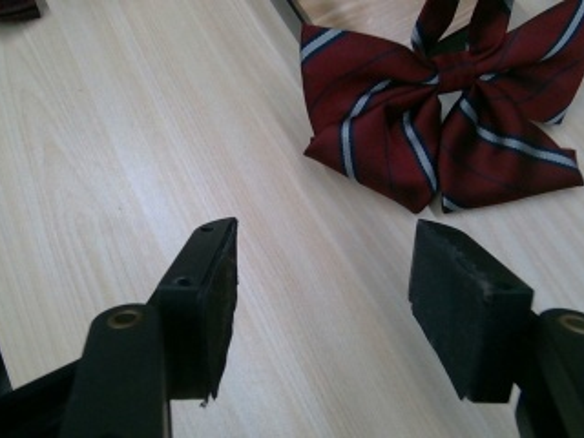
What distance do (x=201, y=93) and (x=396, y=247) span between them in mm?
140

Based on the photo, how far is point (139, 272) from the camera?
21.5 cm

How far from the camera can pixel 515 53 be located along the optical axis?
16.9 centimetres

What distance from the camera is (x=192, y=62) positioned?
9.21 inches

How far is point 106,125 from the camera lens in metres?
0.234

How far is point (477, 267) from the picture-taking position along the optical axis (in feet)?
0.247

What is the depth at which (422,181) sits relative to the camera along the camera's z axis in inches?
7.44

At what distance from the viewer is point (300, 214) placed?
0.211 meters

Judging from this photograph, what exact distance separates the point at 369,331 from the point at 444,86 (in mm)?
119

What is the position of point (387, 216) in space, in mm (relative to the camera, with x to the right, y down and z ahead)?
(49, -1, 205)

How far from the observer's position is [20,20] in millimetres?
255

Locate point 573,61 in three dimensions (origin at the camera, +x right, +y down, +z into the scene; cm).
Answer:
(12.4, -6.9, 17.5)

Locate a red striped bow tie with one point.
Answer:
[448, 114]

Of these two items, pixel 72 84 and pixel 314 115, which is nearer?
pixel 314 115

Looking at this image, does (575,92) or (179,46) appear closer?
(575,92)

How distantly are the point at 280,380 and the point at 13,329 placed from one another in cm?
15.2

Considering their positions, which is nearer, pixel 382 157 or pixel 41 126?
pixel 382 157

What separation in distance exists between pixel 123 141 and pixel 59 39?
0.087m
